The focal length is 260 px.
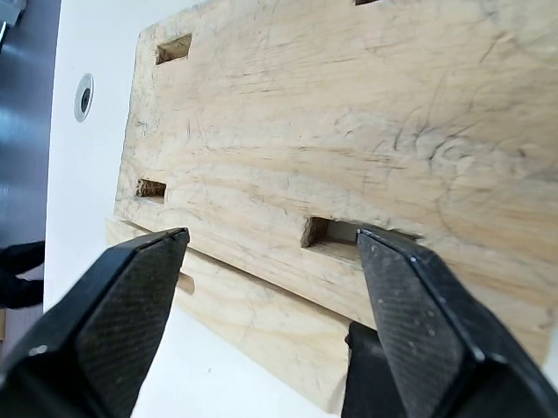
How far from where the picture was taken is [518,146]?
0.255 ft

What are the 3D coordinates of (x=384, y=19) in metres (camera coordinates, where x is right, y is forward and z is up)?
(0.039, 0.103, 0.070)

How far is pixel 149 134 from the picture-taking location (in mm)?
177

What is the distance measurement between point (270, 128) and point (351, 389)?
0.111 meters

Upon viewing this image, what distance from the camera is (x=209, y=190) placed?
0.139 metres

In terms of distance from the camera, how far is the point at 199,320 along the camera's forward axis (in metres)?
0.155

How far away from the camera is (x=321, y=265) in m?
0.103

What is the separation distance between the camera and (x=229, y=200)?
131mm

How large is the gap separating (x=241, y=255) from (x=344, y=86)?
8.4 cm

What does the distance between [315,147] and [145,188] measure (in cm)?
12.8

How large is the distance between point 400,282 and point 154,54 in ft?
0.653

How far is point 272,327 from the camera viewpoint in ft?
0.409

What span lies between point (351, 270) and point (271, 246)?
37 mm

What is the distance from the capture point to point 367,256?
8.5cm

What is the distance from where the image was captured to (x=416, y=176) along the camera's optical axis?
8.7 centimetres

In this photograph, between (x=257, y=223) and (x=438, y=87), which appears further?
(x=257, y=223)

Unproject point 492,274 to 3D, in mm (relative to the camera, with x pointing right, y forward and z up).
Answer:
(61, 75, -19)

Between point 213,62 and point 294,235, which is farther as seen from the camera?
point 213,62

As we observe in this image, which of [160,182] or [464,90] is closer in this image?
[464,90]

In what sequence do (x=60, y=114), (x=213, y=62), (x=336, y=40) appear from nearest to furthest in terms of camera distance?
(x=336, y=40) < (x=213, y=62) < (x=60, y=114)

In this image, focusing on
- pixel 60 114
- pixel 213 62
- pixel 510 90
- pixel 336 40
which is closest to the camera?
pixel 510 90

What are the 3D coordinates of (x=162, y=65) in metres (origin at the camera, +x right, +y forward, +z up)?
(-0.074, 0.175, 0.091)
